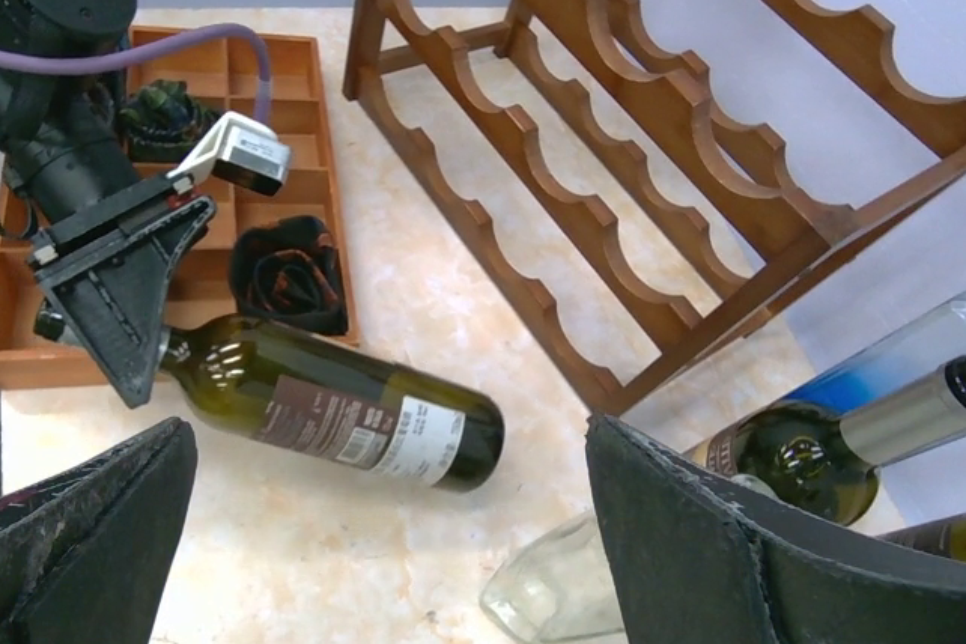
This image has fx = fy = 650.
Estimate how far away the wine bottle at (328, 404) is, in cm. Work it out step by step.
True size ≈ 6.9 cm
Endpoints: (314, 454), (346, 346)
Size in pixels = √((346 - 314)² + (454 - 346)²) = 113 px
Distance = focal length · true size / size in pixels = 650 · 6.9 / 113 = 39.7 cm
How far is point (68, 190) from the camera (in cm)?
34.4
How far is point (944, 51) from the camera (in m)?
0.51
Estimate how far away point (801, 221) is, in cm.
34.4
